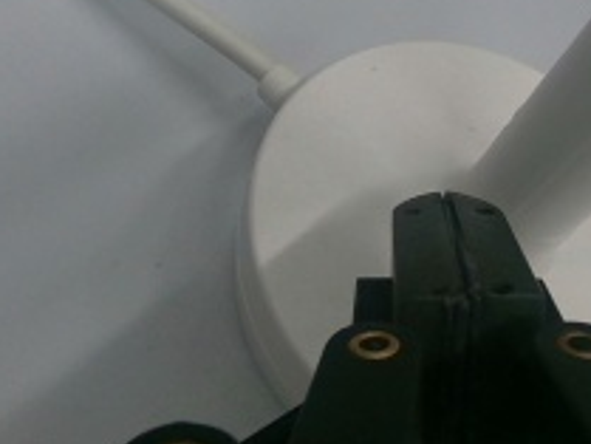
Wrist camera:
> How far is the spot at pixel column 583, row 230 from where the picture was taken? Tell me briefly.
Roughly 12.6 cm.
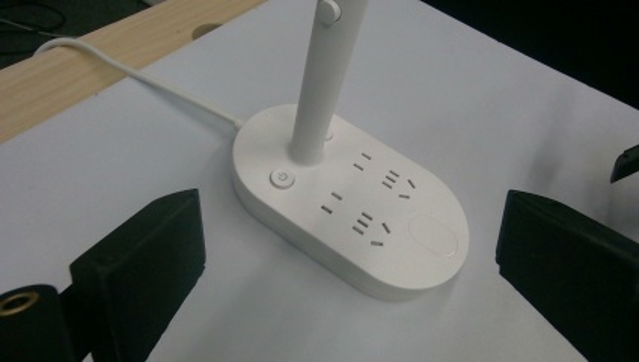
> How far is the spot at pixel column 168, row 106 from where the picture was taken? Tell me briefly.
Roughly 27.3 cm.
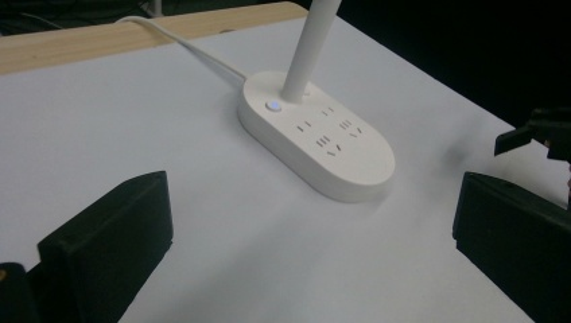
> How far is the spot at pixel column 26, row 35 from where the picture was taken? Tell me briefly.
Roughly 33.4 cm.
